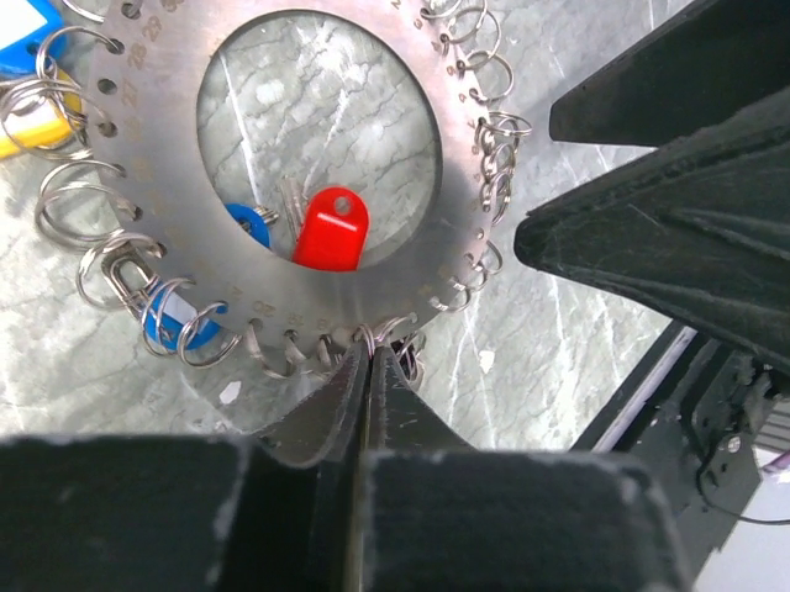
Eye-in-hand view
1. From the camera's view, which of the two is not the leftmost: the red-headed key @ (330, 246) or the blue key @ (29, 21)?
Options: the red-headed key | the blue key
the red-headed key
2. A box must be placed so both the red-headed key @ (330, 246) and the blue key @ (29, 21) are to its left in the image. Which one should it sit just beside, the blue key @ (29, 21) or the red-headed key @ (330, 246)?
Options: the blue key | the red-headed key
the red-headed key
